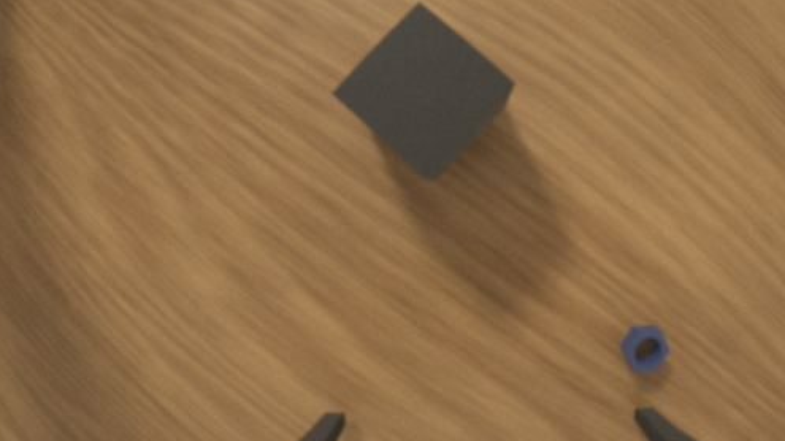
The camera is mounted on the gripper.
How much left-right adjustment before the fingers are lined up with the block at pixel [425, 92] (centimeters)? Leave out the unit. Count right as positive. -1.8
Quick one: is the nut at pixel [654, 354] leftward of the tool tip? no
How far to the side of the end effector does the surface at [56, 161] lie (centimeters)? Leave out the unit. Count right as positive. -17.1
